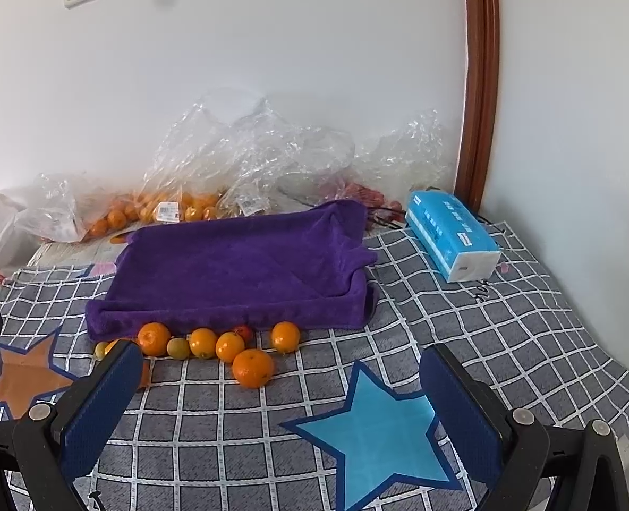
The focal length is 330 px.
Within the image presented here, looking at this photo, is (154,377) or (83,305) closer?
(154,377)

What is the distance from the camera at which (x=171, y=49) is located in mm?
481

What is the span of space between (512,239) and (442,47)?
40.8cm

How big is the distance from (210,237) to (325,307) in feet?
0.801

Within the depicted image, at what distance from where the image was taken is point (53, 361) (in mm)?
301

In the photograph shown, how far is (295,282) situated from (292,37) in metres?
0.444

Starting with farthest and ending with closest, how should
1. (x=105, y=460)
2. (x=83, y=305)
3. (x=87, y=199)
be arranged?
(x=87, y=199) > (x=83, y=305) > (x=105, y=460)

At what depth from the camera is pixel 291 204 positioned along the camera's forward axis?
0.561 meters

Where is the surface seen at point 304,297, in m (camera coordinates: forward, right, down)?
(0.411, -0.013, 0.053)

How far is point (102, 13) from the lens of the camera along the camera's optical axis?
399mm

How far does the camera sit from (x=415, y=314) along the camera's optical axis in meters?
0.386

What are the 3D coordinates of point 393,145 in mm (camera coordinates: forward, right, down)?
(605, 158, -214)

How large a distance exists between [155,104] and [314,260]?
1.419ft

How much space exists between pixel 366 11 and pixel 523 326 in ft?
1.936

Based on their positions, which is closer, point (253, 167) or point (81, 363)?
point (81, 363)

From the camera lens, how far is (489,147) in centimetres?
61.9

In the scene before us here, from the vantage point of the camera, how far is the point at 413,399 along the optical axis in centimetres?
29.4

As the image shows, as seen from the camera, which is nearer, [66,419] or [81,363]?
[66,419]

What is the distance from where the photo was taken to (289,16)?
19.02 inches

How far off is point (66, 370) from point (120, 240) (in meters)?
0.289

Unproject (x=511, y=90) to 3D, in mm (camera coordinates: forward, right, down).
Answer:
(504, 400, -319)

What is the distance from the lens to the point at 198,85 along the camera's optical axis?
0.532m

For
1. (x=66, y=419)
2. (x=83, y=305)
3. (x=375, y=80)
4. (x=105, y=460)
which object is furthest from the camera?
(x=375, y=80)
